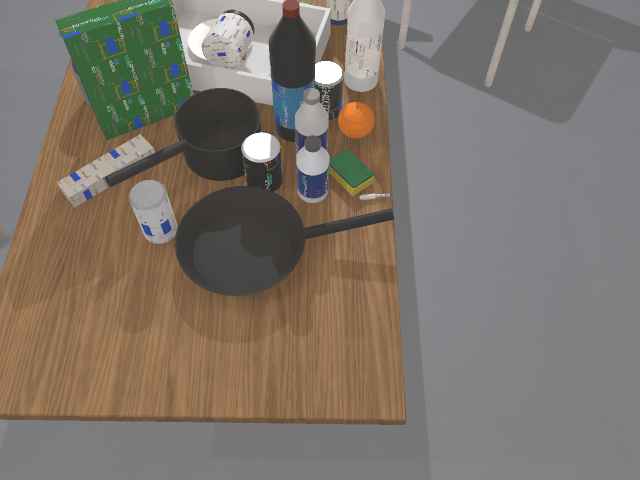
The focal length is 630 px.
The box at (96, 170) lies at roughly 1.2m from the camera.
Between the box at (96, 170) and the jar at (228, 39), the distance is 0.4m.
